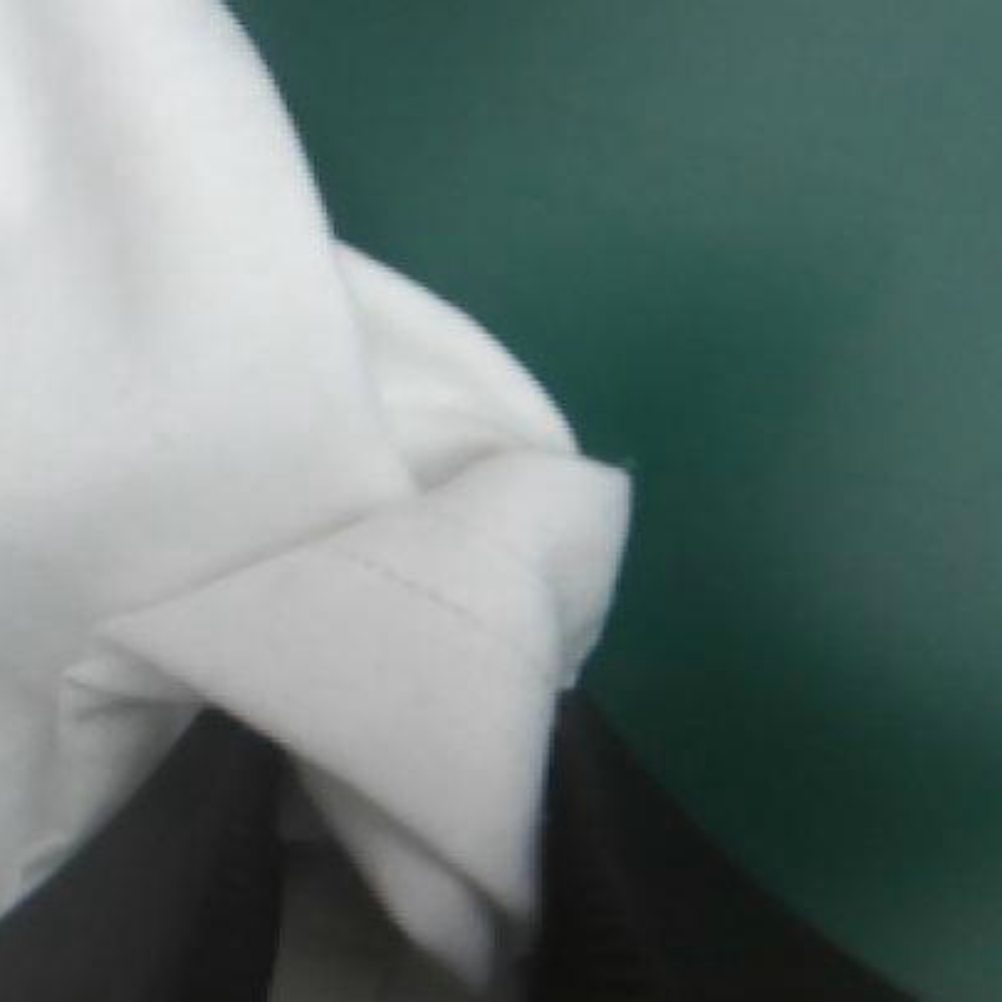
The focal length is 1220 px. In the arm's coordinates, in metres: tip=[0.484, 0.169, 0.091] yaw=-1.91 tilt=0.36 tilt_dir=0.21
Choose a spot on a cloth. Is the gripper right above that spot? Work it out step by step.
Cloth: pixel (23, 439)
Where the gripper would land: (399, 776)
Error right in the picture ≈ -0.033 m
Error up in the picture ≈ 0.033 m
Picture right, in the arm's axes = (cos(yaw), sin(yaw)) = (cos(-1.91), sin(-1.91)) = (-0.333, -0.943)
Picture up, in the arm's axes = (-sin(yaw), cos(yaw)) = (0.943, -0.333)
Move = error right × picture right + error up × picture up = -0.033 × (-0.333, -0.943) + 0.033 × (0.943, -0.333) = (0.042, 0.020) m
New position = tip + move = (0.484, 0.169) + (0.042, 0.020) = (0.526, 0.189) m
Length of the move = √(0.042² + 0.020²) = 0.047 m
Lined up (within 0.02 m)? 0.047 ≥ 0.02, so no
